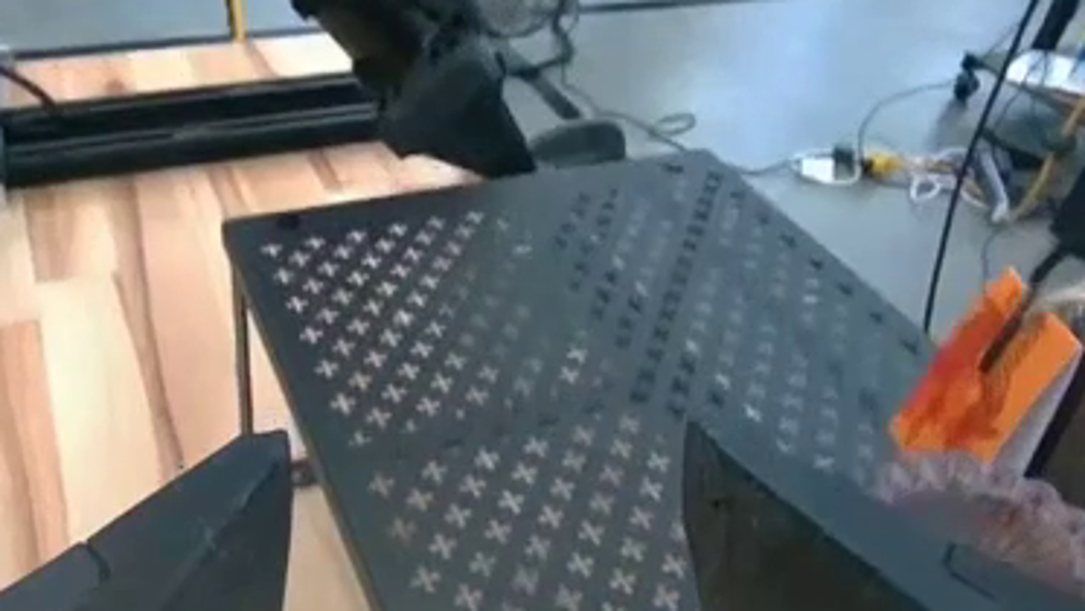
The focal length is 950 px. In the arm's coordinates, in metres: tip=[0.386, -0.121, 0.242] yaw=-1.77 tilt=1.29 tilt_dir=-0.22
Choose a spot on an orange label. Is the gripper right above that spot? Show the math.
Orange label: at (961, 414)
Where the gripper would land: below the picture
Gap right in the picture ≈ 0.116 m
Gap up in the picture ≈ 0.076 m
Picture right, in the arm's axes = (cos(yaw), sin(yaw)) = (cos(-1.77), sin(-1.77)) = (-0.198, -0.980)
Picture up, in the arm's axes = (-sin(yaw), cos(yaw)) = (0.980, -0.198)
Move = gap right * picture right + gap up * picture up = 0.116 * (-0.198, -0.980) + 0.076 * (0.980, -0.198) = (0.052, -0.129) m
Target = tip + move = (0.386, -0.121) + (0.052, -0.129) = (0.438, -0.250) m
Length of the move = sqrt(0.052^2 + (-0.129)^2) = 0.139 m
Lined up (within 0.02 m)? 0.139 >= 0.02, so no
